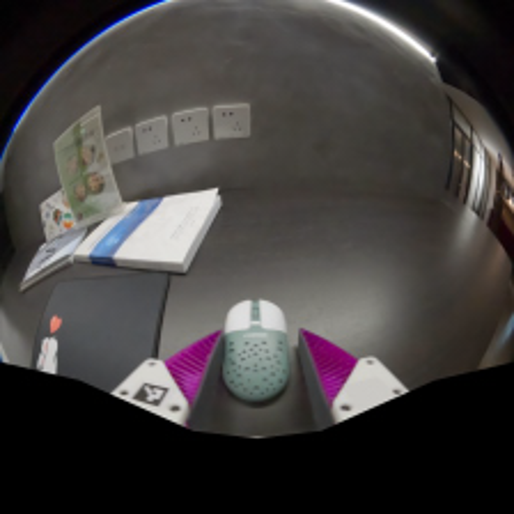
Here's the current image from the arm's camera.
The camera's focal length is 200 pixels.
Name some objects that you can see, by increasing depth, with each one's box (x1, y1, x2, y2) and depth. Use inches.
- green and white computer mouse: [223, 301, 289, 402], 5.9 in
- white book: [76, 188, 220, 273], 12.5 in
- white wall socket: [106, 126, 135, 165], 14.4 in
- white wall socket: [135, 117, 168, 154], 14.7 in
- white wall socket: [172, 108, 209, 145], 15.2 in
- white wall socket: [213, 103, 250, 140], 15.6 in

